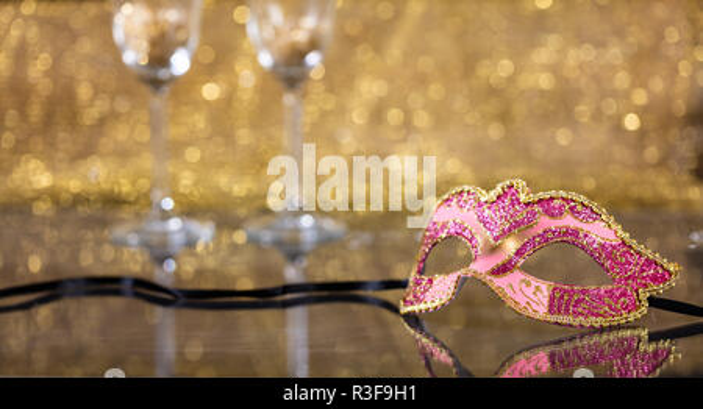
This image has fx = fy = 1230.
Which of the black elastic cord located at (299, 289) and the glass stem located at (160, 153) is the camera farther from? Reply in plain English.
the glass stem
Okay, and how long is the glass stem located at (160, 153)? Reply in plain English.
Somewhere around 9.4 cm.
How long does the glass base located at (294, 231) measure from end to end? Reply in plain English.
7.0 cm.
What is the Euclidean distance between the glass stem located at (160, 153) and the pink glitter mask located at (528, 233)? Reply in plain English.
My estimate is 34.1 cm.
